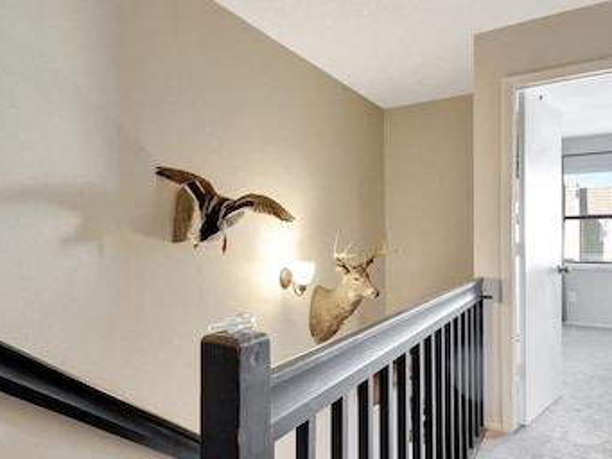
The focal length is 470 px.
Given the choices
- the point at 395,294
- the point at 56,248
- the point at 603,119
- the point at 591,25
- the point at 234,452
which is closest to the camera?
the point at 234,452

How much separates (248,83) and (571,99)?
3240 millimetres

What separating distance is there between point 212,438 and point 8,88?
4.62 ft

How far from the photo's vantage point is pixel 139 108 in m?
1.94

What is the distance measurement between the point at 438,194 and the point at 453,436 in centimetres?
242

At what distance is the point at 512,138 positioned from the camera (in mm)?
2842

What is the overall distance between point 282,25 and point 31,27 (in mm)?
1518

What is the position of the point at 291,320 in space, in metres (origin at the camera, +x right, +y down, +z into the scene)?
(-0.12, 0.59, 3.03)

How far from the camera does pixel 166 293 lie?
2.06 m

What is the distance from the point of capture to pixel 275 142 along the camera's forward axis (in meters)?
2.90

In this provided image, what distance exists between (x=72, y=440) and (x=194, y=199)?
1085 millimetres

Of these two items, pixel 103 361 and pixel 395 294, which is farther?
pixel 395 294

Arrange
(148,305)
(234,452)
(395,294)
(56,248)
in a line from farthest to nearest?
(395,294), (148,305), (56,248), (234,452)

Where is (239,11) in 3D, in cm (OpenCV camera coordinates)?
(-38, -118, 252)

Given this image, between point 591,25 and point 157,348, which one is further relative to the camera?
point 591,25

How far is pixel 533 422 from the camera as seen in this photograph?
2.91 m

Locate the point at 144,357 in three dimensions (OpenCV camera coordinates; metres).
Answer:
(-0.71, 0.56, 1.94)

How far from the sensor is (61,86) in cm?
163

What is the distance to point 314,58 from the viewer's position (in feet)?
10.6

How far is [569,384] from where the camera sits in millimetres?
3729

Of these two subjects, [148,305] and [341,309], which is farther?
[341,309]

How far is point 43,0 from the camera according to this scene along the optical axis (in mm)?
1582

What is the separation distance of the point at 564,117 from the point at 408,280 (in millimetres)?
2587
